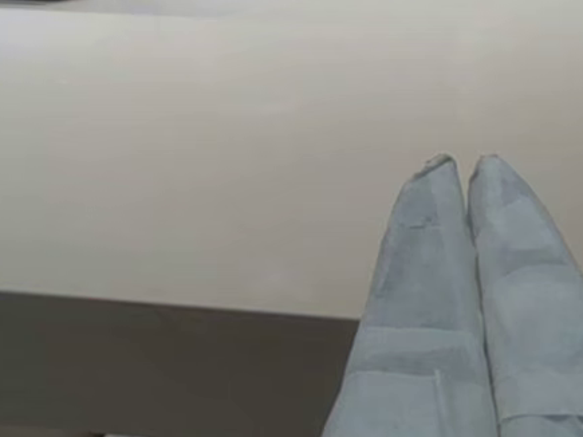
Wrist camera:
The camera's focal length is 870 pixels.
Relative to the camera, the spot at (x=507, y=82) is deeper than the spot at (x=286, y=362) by 8.9cm.
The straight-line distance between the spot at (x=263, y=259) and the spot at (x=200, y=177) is 6.2cm.
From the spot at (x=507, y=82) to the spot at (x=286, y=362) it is 19.0cm.
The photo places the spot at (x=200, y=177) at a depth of 39.1cm.
